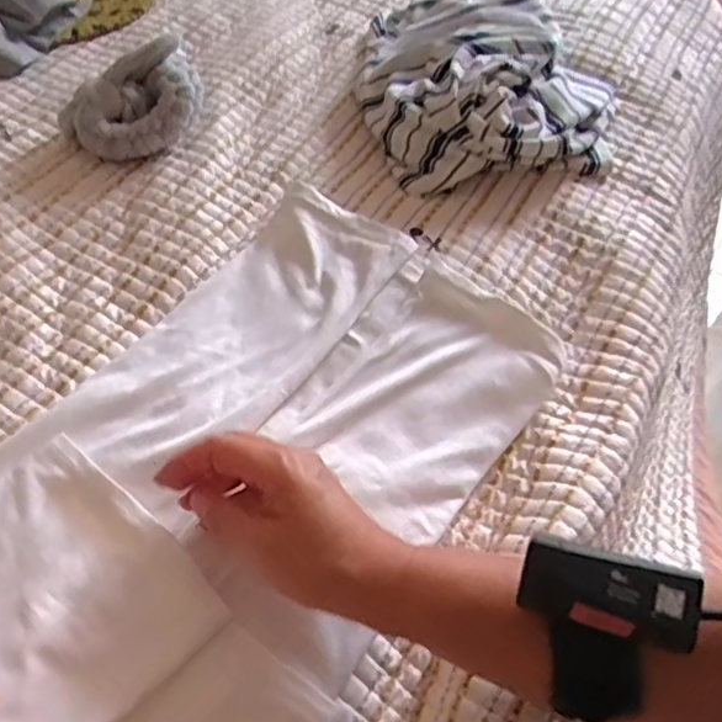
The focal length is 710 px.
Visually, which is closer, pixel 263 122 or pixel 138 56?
pixel 138 56

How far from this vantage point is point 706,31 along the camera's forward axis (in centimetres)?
85.6

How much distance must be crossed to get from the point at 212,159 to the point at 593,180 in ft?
1.117

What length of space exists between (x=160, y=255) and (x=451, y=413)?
0.859ft

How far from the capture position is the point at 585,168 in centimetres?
65.5

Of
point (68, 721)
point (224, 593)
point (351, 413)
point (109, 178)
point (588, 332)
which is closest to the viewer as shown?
point (68, 721)

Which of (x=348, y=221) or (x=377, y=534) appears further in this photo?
(x=348, y=221)

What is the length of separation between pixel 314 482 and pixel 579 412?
0.794ft

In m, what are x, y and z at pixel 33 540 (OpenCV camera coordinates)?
(-0.184, 0.101, 0.384)

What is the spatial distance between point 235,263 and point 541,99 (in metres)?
0.307

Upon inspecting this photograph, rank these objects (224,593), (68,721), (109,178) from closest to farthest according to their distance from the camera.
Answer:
1. (68,721)
2. (224,593)
3. (109,178)

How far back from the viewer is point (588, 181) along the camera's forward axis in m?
0.650

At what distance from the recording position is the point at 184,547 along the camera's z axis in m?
0.383

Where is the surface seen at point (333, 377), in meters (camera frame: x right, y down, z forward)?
(-0.020, 0.012, 0.485)

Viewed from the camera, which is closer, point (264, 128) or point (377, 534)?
point (377, 534)

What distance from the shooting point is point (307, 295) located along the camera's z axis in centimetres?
52.9

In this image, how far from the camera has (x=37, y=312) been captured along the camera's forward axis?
0.523 m

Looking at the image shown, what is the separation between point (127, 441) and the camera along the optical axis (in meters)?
0.431

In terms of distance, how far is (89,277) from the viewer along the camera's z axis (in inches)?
21.69

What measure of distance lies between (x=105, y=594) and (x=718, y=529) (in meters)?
0.492

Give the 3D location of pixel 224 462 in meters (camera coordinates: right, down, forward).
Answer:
(-0.069, 0.052, 0.353)

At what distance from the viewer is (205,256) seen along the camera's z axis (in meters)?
0.563

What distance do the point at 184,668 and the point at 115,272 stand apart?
12.73 inches
